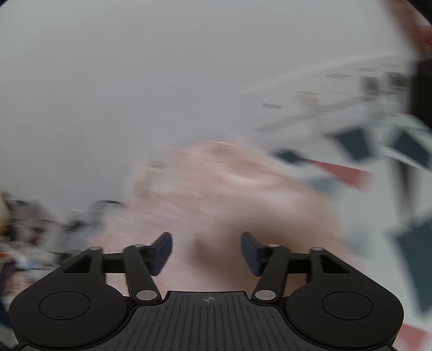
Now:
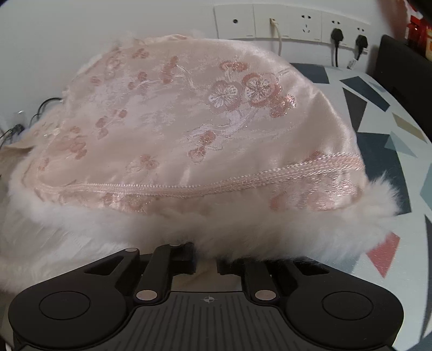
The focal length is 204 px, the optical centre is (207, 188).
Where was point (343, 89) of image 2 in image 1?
[389, 164]
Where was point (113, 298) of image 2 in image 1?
on the gripper
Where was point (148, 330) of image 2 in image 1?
on the gripper
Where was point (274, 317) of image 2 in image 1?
on the gripper
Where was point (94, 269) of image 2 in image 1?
on the gripper
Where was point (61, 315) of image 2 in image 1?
on the gripper
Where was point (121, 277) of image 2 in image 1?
on the gripper
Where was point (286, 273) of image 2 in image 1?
on the gripper
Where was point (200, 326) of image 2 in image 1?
on the gripper
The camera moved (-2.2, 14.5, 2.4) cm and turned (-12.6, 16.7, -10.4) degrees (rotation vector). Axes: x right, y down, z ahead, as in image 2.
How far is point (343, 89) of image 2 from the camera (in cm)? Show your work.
Match in image 1: (389, 164)
Lens distortion: too large to triangulate
Depth ~ 30.4 cm
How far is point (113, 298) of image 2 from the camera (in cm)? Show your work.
Match in image 1: it moves with the camera, so can't triangulate
Depth ~ 5.2 cm
